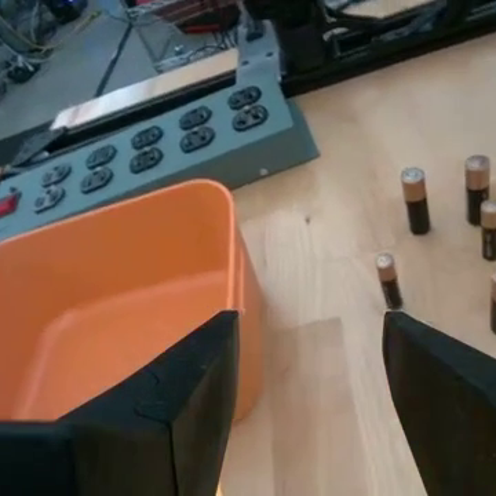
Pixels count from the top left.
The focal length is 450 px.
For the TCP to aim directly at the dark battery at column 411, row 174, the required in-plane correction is 2.7 inches to the right and 0.3 inches up.
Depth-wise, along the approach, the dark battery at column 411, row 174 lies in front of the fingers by 6.9 inches.
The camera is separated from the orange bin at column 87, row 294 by 13.6 inches.
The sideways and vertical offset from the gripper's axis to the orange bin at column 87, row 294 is 6.3 inches to the left and 3.6 inches down.
